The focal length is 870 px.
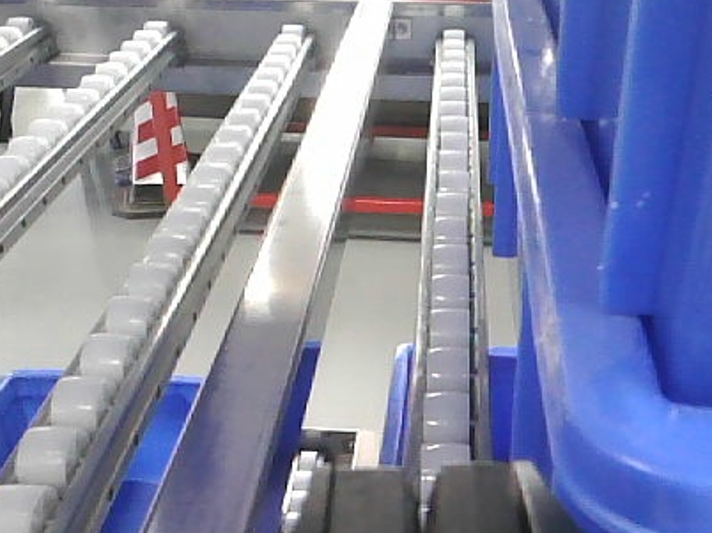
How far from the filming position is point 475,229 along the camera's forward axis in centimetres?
61.6

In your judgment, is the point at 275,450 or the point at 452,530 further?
the point at 275,450

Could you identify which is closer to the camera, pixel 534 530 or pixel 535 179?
pixel 534 530

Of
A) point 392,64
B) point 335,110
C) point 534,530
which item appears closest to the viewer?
point 534,530

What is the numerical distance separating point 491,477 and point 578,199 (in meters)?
0.14

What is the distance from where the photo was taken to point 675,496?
14.4cm

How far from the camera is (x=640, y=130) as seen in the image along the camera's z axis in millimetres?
169

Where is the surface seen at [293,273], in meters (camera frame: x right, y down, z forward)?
(-0.033, 0.004, 0.464)

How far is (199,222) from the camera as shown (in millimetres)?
625

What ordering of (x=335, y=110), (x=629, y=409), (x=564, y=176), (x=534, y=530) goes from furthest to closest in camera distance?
(x=335, y=110) > (x=564, y=176) > (x=629, y=409) > (x=534, y=530)

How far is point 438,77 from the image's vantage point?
96.2cm

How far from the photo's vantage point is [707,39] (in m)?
0.16

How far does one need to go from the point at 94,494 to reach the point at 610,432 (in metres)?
0.31

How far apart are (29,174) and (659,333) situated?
60.8 cm

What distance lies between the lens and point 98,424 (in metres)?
0.43

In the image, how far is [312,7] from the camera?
3.461 ft

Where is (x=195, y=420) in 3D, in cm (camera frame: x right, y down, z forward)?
(-6.4, 6.2, 35.8)

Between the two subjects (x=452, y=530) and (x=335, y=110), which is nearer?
(x=452, y=530)

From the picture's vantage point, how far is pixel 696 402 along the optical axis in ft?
0.53

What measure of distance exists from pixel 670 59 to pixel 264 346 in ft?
0.89

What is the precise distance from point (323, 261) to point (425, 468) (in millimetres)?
140

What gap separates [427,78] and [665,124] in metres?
0.90

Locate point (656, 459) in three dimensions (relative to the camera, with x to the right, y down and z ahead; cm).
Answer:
(5.2, 3.3, 14.8)
